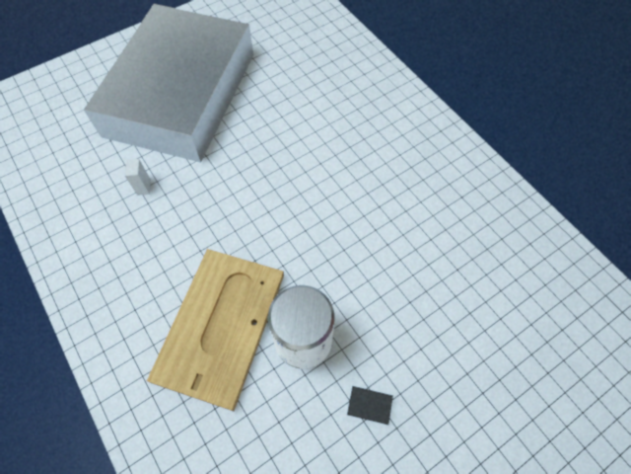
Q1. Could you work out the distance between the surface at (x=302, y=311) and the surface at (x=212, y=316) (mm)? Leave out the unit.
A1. 161

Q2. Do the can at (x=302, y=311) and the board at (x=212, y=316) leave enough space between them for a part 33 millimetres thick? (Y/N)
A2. N

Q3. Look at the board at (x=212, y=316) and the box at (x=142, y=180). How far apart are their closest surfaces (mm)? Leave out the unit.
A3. 140

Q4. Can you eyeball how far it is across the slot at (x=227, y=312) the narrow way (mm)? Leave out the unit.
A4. 40

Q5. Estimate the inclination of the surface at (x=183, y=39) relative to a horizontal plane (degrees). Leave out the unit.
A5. 0

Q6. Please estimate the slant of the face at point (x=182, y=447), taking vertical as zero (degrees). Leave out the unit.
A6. 90

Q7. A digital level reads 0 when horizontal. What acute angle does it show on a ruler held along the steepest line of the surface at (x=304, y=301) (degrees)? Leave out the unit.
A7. 0

